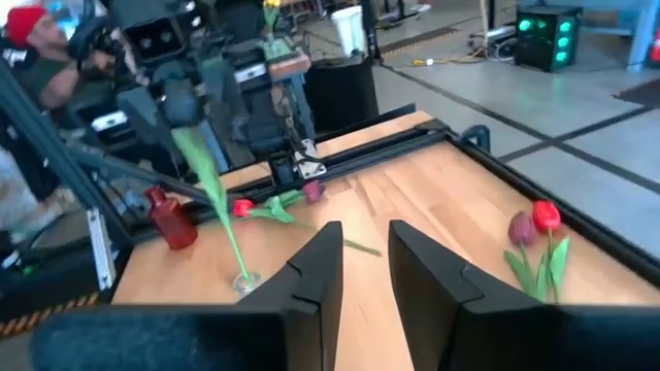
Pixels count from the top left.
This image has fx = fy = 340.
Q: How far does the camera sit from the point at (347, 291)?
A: 1.6 feet.
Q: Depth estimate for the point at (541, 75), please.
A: 9.9 feet.
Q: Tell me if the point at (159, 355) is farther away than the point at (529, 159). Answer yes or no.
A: No.
